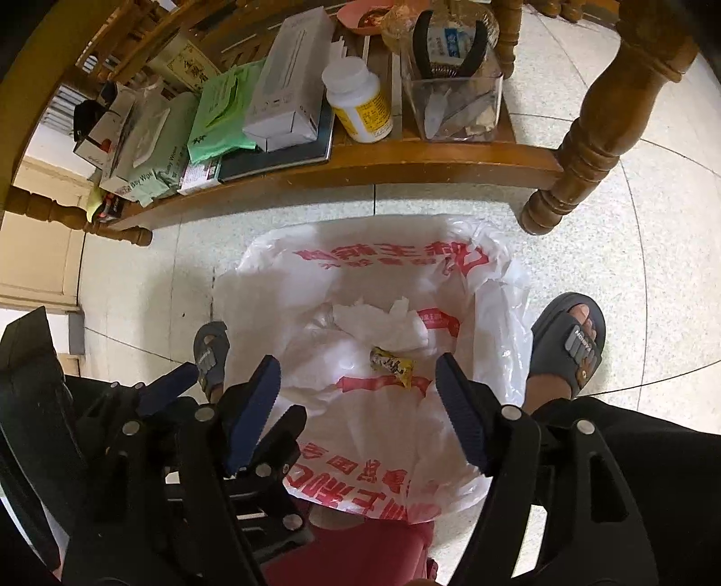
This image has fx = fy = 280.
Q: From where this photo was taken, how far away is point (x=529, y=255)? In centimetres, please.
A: Approximately 35.7 cm.
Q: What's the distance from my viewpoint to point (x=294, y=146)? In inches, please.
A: Approximately 10.3 in.
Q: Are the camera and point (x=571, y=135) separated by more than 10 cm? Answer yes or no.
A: Yes.
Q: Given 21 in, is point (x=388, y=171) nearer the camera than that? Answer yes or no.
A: Yes.
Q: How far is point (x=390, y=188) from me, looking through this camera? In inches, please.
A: Approximately 16.9 in.
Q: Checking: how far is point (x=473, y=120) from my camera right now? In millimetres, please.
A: Approximately 196 mm.
